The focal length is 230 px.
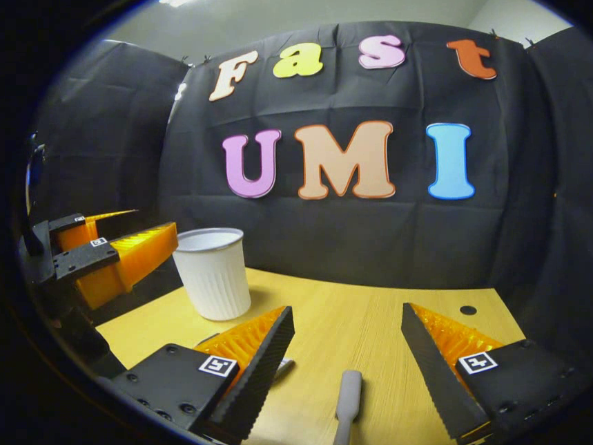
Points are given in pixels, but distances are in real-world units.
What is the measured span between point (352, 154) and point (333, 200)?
0.164 meters

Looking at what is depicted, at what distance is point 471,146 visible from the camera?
0.450 meters

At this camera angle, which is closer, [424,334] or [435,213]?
[424,334]

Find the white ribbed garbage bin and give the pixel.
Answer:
[213, 273]

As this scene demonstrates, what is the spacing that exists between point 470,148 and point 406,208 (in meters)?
0.280

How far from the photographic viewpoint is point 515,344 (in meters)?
0.045

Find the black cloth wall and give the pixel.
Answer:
[347,240]

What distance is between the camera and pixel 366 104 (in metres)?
0.547

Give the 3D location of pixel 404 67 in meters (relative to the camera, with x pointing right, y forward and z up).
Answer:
(0.278, 0.461, 0.530)

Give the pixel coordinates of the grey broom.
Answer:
(346, 406)

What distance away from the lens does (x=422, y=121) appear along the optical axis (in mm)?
499

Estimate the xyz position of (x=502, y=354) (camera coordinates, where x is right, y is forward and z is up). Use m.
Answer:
(0.075, 0.043, -0.059)

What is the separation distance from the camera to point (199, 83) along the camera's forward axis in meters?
0.751

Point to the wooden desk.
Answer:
(347, 316)

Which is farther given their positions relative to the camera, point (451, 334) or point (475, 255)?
point (475, 255)

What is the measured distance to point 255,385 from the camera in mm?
71

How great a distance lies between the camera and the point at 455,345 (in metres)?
0.069

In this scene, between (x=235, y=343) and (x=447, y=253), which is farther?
(x=447, y=253)

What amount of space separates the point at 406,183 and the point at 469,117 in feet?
1.002

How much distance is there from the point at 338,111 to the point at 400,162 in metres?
0.249

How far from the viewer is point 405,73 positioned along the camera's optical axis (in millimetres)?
468
